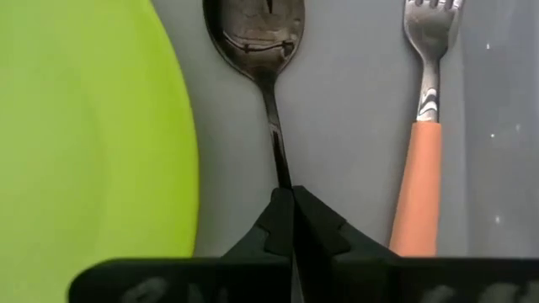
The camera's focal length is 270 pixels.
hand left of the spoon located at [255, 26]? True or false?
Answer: false
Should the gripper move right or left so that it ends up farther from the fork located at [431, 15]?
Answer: left
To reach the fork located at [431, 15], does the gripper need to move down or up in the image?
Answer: up
